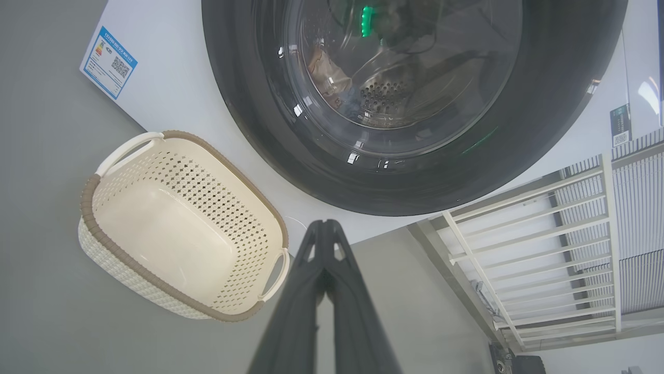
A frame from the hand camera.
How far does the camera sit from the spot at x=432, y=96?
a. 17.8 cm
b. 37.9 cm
b
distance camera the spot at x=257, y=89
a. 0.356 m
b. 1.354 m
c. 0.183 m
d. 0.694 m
a
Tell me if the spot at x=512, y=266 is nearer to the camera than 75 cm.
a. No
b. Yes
a
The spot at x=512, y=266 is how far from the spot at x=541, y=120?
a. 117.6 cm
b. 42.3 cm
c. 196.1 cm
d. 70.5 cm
c
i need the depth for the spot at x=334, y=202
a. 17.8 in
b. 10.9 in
a
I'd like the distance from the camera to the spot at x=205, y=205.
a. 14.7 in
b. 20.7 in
b
